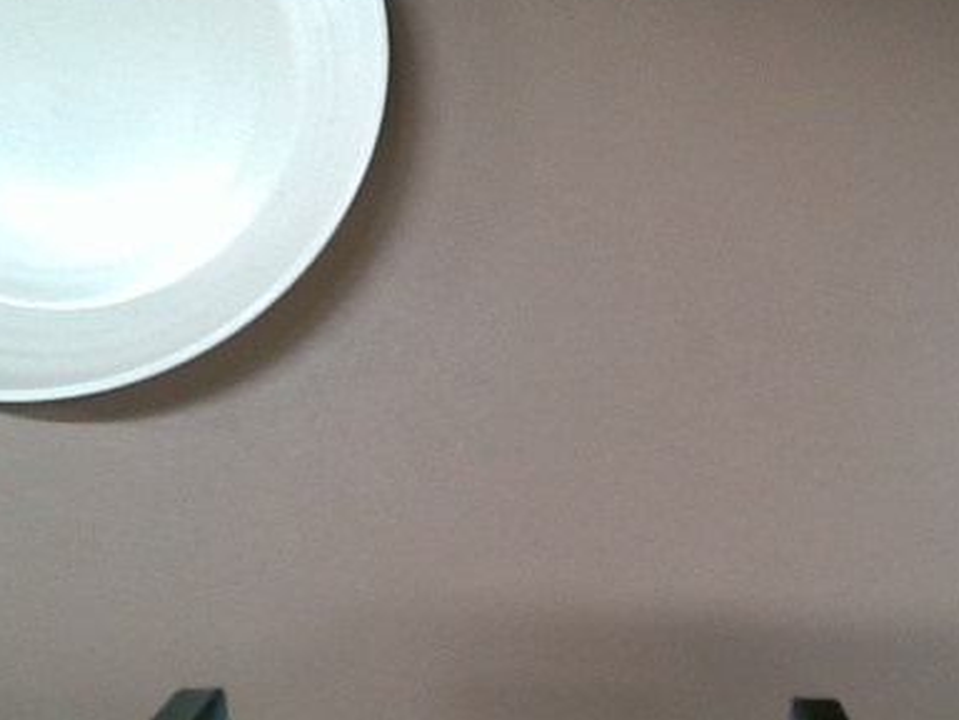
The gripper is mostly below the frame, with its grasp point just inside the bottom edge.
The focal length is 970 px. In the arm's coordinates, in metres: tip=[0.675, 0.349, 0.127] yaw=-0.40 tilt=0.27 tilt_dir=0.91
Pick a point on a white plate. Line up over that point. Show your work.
White plate: at (83, 13)
Where the gripper would land: (510, 626)
Error right in the picture ≈ -0.131 m
Error up in the picture ≈ 0.187 m
Picture right, in the arm's axes = (cos(yaw), sin(yaw)) = (cos(-0.40), sin(-0.40)) = (0.921, -0.389)
Picture up, in the arm's axes = (-sin(yaw), cos(yaw)) = (0.389, 0.921)
Move = error right · picture right + error up · picture up = -0.131 · (0.921, -0.389) + 0.187 · (0.389, 0.921) = (-0.048, 0.223) m
Goal = tip + move = (0.675, 0.349) + (-0.048, 0.223) = (0.627, 0.572) m
Distance to move = √((-0.048)² + 0.223²) = 0.228 m
Lined up to begin with (within 0.02 m)? 0.228 ≥ 0.02, so no
